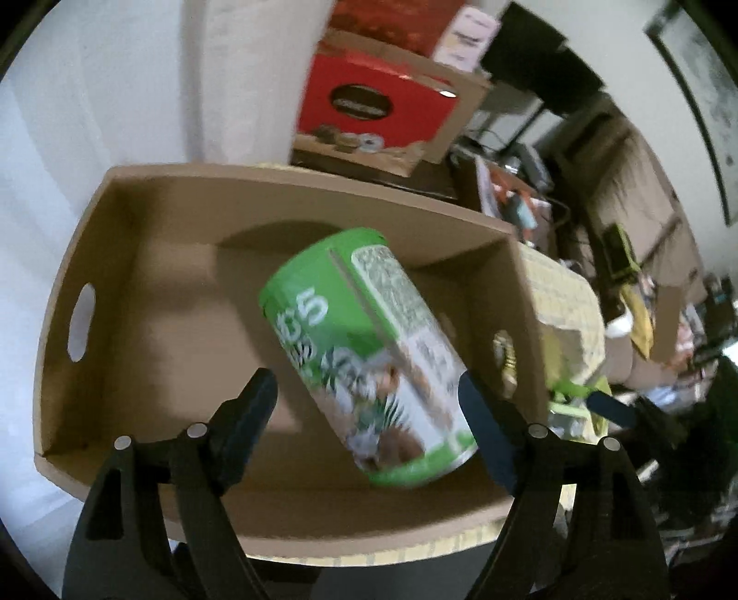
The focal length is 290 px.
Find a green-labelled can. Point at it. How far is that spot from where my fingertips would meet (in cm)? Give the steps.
Where the fingertips would meet: pixel (366, 372), depth ≈ 13.1 cm
Green-labelled can: pixel (370, 351), depth ≈ 14.4 cm
Ahead = object depth − fingertip depth = 14.4 − 13.1 = 1.3 cm
Right of the fingertips ≈ 0.2 cm
Down from the fingertips ≈ -0.7 cm
Distance = √(ahead² + right² + down²) = √(1.3² + 0.2² + (-0.7)²) = 1.5 cm
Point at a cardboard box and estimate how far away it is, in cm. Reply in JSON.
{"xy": [178, 249], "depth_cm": 22.1}
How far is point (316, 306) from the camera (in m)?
0.150
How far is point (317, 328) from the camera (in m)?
0.149
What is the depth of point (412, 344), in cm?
14.8
